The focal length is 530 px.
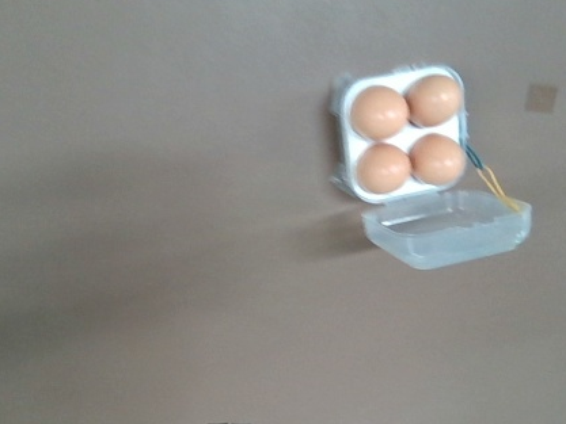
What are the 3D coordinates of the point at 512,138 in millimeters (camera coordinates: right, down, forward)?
(211, -66, 498)

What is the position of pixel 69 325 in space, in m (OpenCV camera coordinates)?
(-0.188, 0.100, 0.448)

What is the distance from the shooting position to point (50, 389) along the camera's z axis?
45.9 cm

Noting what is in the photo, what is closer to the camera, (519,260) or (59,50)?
(59,50)

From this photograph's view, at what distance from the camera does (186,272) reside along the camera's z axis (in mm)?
461

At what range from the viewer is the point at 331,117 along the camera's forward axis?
17.93 inches

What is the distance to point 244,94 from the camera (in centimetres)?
43.4

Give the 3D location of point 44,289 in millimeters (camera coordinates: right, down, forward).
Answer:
(-204, 66, 435)

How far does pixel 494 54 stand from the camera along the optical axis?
0.473m

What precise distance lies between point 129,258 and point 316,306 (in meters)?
0.179

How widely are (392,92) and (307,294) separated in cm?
19.6

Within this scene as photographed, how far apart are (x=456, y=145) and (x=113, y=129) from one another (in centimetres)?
27.5

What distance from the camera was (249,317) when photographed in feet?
1.591

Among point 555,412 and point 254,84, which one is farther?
point 555,412

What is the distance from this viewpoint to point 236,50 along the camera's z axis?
42.4 centimetres

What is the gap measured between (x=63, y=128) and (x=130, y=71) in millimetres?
69

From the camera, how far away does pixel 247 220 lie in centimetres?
46.1

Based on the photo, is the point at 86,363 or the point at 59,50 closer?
the point at 59,50

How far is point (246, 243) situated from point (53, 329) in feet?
0.610

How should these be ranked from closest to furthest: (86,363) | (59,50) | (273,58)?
(59,50), (273,58), (86,363)

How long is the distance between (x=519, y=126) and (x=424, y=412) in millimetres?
309

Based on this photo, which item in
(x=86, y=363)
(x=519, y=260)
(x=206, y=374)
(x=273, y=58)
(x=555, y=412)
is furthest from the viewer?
(x=555, y=412)

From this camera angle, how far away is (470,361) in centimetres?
55.5
